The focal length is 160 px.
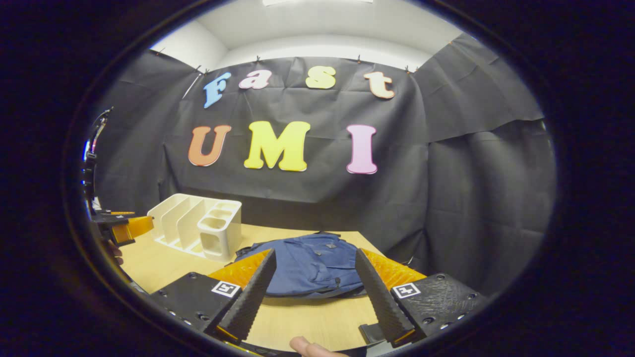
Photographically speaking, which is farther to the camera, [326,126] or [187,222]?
[326,126]

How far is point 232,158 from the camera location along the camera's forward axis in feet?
2.73

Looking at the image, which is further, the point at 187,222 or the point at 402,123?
the point at 402,123

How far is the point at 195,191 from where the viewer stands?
0.83 metres

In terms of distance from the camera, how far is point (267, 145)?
2.709ft

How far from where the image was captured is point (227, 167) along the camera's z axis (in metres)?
0.83

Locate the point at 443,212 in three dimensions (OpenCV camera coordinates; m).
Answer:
(0.632, 0.105, 0.611)

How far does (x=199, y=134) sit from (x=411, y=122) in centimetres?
133.5

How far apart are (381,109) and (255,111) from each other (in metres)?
0.74

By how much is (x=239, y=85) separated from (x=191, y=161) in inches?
27.10

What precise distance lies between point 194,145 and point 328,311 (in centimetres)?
120.3

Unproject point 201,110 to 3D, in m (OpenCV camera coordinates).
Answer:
(-0.823, -0.689, 0.818)

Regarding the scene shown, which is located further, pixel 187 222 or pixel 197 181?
pixel 197 181

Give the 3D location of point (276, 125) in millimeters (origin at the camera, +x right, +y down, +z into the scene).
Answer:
(-213, -430, 820)

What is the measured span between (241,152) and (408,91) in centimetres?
111.9

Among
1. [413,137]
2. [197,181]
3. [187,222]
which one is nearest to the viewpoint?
[187,222]

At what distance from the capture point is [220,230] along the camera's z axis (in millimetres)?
401

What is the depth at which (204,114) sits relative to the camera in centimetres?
81.9

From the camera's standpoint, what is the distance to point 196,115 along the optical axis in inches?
32.20

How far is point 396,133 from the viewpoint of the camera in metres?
0.77

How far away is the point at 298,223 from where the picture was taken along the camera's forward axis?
2.886 ft

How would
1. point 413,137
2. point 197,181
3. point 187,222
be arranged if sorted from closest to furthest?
point 187,222
point 413,137
point 197,181

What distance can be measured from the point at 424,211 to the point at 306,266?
0.76m
